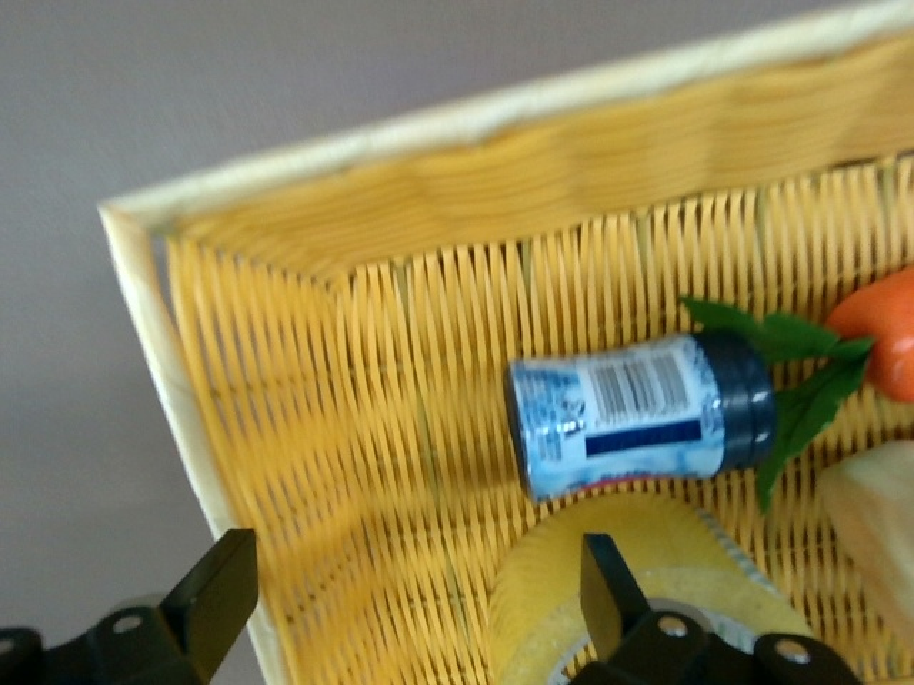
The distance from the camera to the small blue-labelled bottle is 0.163 m.
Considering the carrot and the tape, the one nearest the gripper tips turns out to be the tape.
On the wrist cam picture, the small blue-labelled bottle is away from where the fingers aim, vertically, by 0.039 m up.
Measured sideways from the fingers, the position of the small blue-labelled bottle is 0.065 m right.
